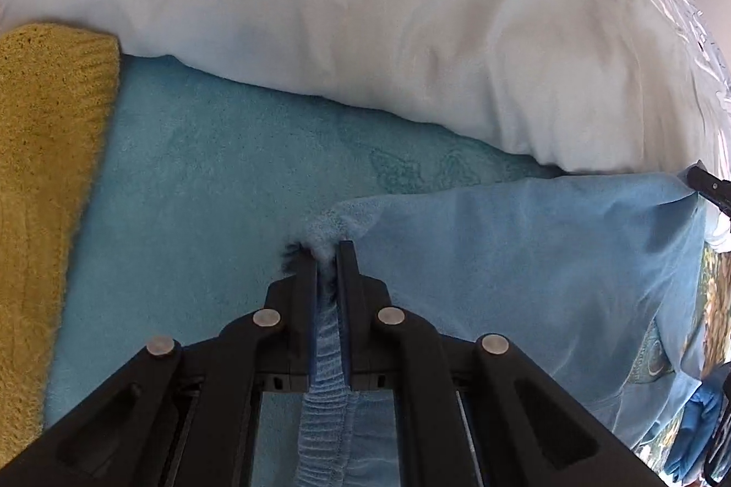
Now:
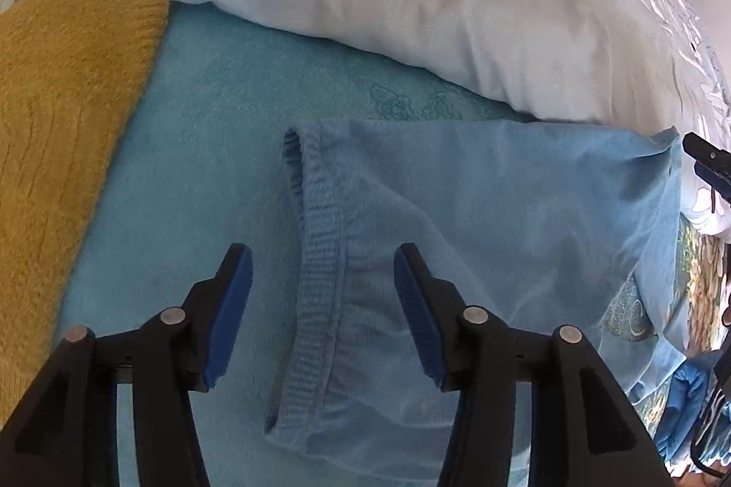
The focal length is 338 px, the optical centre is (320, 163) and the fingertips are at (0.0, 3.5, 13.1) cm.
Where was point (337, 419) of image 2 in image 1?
out of view
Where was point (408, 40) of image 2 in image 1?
[418, 94]
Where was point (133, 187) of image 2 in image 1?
[98, 288]
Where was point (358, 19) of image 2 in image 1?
[353, 70]
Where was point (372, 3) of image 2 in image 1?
[372, 48]
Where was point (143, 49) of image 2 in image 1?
[90, 123]
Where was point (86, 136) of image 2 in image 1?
[37, 236]
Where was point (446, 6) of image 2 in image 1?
[464, 46]
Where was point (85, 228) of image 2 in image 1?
[53, 335]
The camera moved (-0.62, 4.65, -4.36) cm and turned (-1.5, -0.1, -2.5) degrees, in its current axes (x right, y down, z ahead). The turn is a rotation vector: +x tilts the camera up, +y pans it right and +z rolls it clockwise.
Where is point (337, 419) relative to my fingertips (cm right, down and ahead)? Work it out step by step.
Same point in image 1: out of view, so can't triangulate
Depth by eye ≈ 17.9 cm
Right of the camera ≈ 1.1 cm
Down from the camera ≈ 17.2 cm
Offset = (right, down, depth) - fingertips = (1.1, 17.2, 17.9) - (0.0, 3.5, 13.1) = (1.1, 13.7, 4.8) cm
Between the fingers? no
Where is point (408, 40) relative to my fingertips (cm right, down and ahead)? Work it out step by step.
Same point in image 1: (418, 94)
Lens distortion: too large to triangulate
Depth by eye ≈ 22.5 cm
Right of the camera ≈ 6.3 cm
Down from the camera ≈ -8.7 cm
Offset = (right, down, depth) - fingertips = (6.3, -8.7, 22.5) - (0.0, 3.5, 13.1) = (6.3, -12.2, 9.4) cm
Between the fingers? no
